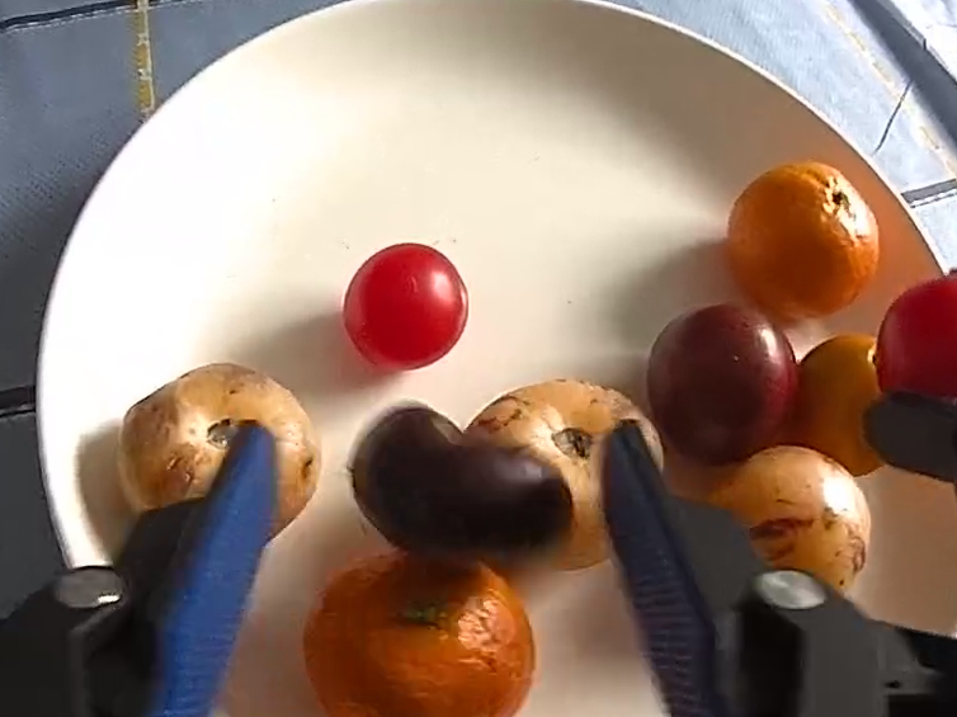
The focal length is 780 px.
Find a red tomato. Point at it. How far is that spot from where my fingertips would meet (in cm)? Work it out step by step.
Where the fingertips would meet: pixel (435, 451), depth ≈ 13.1 cm
Red tomato: pixel (409, 301), depth ≈ 18.4 cm
Forward = object depth − fingertip depth = 18.4 − 13.1 = 5.3 cm
Right of the fingertips ≈ -0.6 cm
Down from the fingertips ≈ -2.2 cm
Total distance = √(forward² + right² + down²) = √(5.3² + (-0.6)² + (-2.2)²) = 5.8 cm
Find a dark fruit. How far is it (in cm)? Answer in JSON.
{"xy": [719, 376], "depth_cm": 17.4}
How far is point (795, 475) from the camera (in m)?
0.16
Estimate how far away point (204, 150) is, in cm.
21.0
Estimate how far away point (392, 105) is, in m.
0.24
